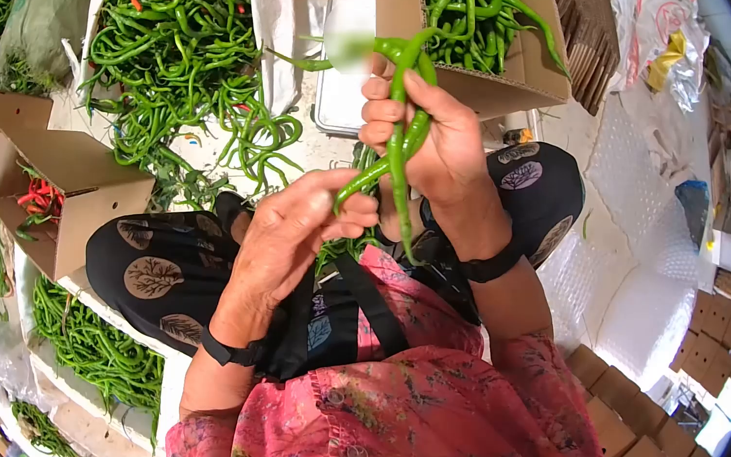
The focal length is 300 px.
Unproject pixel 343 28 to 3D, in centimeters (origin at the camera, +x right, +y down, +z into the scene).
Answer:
(-3.3, -42.2, 53.1)

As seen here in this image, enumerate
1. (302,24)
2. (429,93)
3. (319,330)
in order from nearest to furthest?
(429,93) < (319,330) < (302,24)

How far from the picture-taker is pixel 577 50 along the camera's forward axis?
0.44 meters

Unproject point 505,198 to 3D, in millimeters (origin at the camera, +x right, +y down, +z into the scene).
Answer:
(161, -33, 314)

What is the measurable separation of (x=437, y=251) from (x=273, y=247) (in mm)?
159

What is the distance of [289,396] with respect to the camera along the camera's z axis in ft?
0.83

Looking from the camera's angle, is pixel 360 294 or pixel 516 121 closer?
pixel 360 294

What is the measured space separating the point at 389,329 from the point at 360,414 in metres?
0.12

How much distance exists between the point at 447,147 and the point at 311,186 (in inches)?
4.49

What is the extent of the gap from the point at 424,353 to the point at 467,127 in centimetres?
21.3

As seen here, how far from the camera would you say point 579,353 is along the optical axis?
0.92m

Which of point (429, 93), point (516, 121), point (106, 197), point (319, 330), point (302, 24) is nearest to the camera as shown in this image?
point (429, 93)

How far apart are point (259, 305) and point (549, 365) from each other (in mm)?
296

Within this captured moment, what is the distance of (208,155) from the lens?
0.62m

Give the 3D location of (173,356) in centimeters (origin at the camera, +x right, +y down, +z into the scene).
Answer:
(-37.4, 26.2, 46.7)

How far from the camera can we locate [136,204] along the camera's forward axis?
1.853 feet

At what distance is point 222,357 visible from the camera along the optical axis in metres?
0.25

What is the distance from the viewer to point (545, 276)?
2.267 feet

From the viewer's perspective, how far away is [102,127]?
1.791 feet

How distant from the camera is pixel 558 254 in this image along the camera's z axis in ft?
2.13

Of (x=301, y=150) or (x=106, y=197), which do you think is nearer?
(x=106, y=197)

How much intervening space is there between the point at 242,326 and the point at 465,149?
0.820 feet

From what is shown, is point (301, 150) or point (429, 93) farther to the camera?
point (301, 150)
